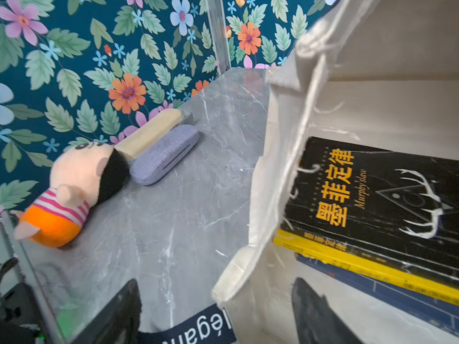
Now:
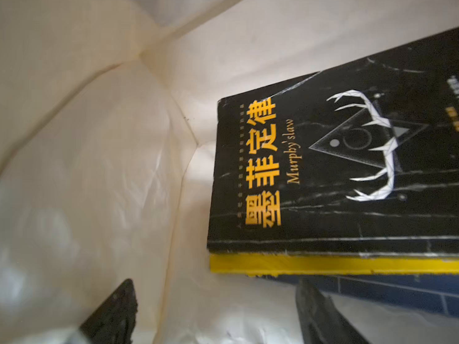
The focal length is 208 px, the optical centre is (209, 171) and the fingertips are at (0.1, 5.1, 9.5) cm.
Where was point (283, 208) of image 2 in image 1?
[348, 218]
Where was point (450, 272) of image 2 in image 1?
out of view
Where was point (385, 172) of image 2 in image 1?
[430, 225]
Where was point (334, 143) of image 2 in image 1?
[395, 196]
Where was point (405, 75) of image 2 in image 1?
[457, 178]
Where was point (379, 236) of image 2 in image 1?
[420, 257]
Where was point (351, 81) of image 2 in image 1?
[415, 166]
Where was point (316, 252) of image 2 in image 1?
[369, 250]
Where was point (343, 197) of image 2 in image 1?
[397, 228]
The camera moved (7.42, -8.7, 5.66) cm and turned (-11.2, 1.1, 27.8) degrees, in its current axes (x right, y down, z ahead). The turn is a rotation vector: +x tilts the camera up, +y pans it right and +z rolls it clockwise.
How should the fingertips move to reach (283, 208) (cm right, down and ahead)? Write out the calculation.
Match in image 1: (348, 218)
Lens distortion: small
With the camera's turn undone = (348, 218) rotated by (11.2, -1.1, -27.8) degrees = (339, 110)
Parallax in y = 110 − 208 = -98 px
Pixels from centre = 110 − 171 = -61 px
Depth = (focal length × move down − pixels from centre × move ahead) / parallax = (208 × (-8.7) − (-61) × 5.66) / (-98) = (-1809.6 − (-345.26)) / (-98) = -1464.34 / (-98) = 14.9 cm
Right of the camera ≈ 5.3 cm
Down from the camera ≈ 2.4 cm
From the fingertips = (right, down, depth) − fingertips = (5.3, 2.4, 14.9) − (0.1, 5.1, 9.5) = (5.2, -2.7, 5.4) cm
Would closing now pinch that exact spot? no
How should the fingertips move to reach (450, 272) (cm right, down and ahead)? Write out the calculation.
Match in image 1: out of view, so can't triangulate
Depth by eye ≈ 10.8 cm
Right of the camera ≈ 12.5 cm
Down from the camera ≈ 4.9 cm
From the fingertips = (right, down, depth) − fingertips = (12.5, 4.9, 10.8) − (0.1, 5.1, 9.5) = (12.4, -0.2, 1.3) cm
Would closing now pinch that exact spot? no
